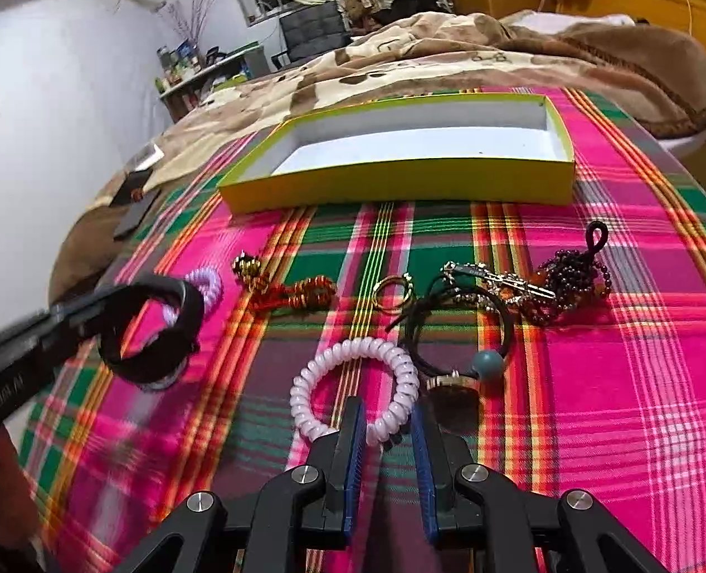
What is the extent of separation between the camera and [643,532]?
62 mm

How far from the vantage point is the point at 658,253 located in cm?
14.0

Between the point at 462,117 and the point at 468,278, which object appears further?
the point at 462,117

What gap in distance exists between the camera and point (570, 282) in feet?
0.422

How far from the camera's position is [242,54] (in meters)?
1.920

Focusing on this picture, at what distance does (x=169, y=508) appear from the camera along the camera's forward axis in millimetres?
124

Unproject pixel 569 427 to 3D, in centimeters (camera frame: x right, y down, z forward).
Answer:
(8.1, 5.2, 10.2)

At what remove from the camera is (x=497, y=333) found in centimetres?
14.2

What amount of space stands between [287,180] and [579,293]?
210mm

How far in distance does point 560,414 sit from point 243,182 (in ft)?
0.877

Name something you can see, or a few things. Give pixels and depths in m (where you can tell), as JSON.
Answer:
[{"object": "teal bead", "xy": [485, 363], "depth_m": 0.123}, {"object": "red-gold charm", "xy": [298, 293], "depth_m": 0.187}, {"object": "white coil bracelet", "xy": [356, 382]}, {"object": "gold ring", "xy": [392, 291]}]

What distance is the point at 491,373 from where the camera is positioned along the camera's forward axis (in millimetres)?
122

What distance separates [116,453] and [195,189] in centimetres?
33.8

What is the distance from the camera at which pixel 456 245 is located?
0.619 ft

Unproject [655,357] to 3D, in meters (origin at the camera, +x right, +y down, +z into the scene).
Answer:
(0.133, 0.028, 0.105)

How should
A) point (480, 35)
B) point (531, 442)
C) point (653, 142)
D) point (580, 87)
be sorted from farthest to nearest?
point (480, 35) → point (580, 87) → point (653, 142) → point (531, 442)

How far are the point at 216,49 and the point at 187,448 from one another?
2.834 metres

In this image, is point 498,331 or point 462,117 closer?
point 498,331
